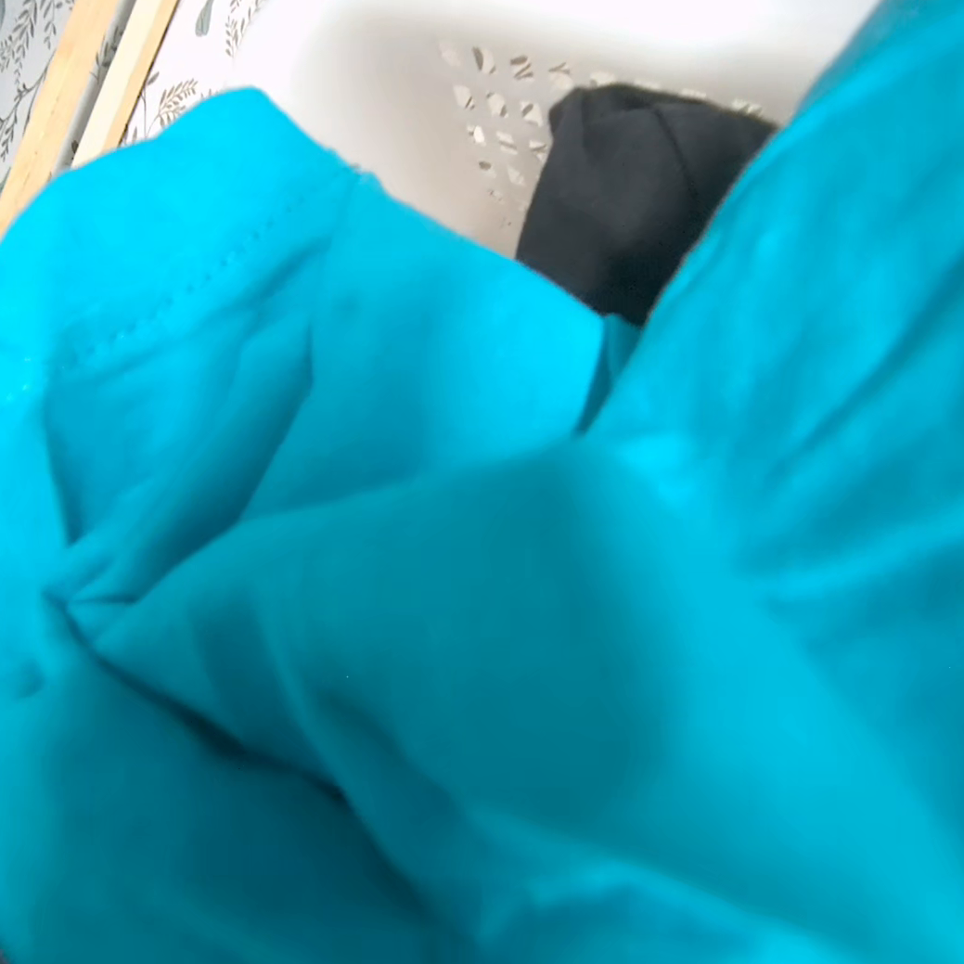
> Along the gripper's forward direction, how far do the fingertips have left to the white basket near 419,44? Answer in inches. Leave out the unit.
4.9
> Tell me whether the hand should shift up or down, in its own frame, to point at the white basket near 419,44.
up
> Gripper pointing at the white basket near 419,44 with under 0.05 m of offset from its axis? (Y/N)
N
